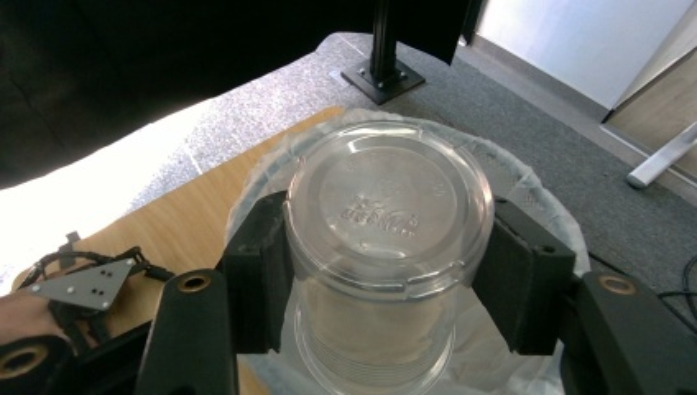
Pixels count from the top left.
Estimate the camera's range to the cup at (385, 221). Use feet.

The scene depth at the cup at (385, 221) is 0.3 feet.

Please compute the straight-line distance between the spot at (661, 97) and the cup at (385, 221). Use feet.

A string stretched from the spot at (661, 97) to the cup at (385, 221) would measure 7.1 feet.

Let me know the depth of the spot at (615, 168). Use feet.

Measured from the camera, the spot at (615, 168) is 4.6 feet away.

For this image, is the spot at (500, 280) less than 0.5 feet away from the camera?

Yes

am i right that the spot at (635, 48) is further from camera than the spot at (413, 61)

No

